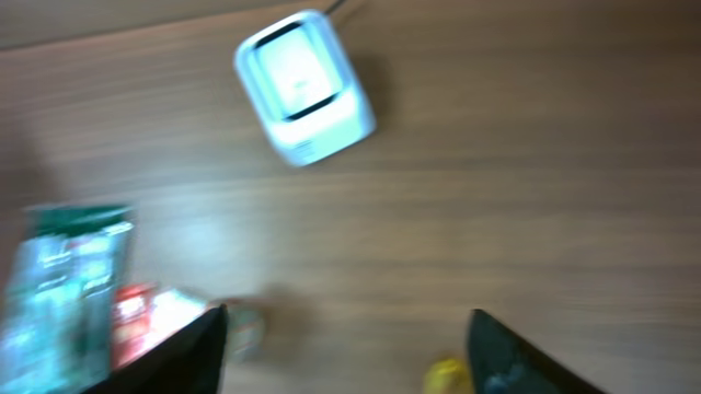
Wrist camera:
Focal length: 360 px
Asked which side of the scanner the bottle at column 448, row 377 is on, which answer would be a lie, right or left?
Left
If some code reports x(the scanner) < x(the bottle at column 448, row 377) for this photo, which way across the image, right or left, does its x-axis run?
Right
